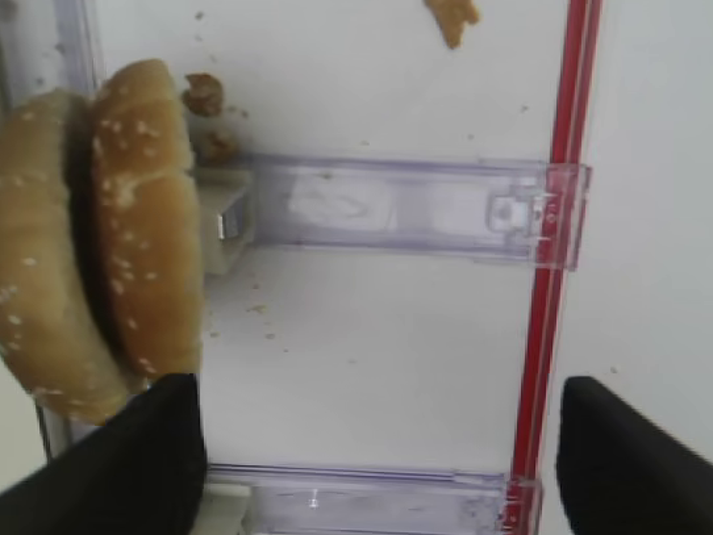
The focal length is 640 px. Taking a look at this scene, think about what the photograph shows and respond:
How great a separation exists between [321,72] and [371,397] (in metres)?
0.128

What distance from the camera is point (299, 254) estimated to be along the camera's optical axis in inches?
9.39

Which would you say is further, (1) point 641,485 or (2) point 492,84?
(2) point 492,84

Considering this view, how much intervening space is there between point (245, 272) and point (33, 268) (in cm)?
10.6

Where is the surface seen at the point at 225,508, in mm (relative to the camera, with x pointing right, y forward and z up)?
(-52, 265, -96)

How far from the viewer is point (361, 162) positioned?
0.223 metres

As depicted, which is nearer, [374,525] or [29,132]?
[29,132]

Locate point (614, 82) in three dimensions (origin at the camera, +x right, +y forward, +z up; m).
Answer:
(0.085, 0.207, 0.061)

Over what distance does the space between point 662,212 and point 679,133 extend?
28mm

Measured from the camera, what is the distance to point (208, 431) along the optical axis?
272 mm

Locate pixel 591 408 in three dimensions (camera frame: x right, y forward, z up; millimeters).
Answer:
(37, 102, -22)

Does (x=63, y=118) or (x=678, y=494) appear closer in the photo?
(x=678, y=494)

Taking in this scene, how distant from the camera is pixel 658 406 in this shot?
0.254 metres

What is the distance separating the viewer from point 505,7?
0.659 ft

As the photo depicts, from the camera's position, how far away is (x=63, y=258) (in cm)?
14.2

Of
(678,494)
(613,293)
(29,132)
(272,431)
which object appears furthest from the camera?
(272,431)

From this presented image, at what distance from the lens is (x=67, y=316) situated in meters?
0.144

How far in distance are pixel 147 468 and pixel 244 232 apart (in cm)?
12.7

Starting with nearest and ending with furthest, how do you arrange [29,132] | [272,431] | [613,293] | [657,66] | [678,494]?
[678,494] → [29,132] → [657,66] → [613,293] → [272,431]

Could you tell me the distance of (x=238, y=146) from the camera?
0.224 m

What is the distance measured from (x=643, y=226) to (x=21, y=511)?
0.209 m

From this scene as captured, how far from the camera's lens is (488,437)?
0.264 m

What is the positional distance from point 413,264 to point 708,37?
122 millimetres
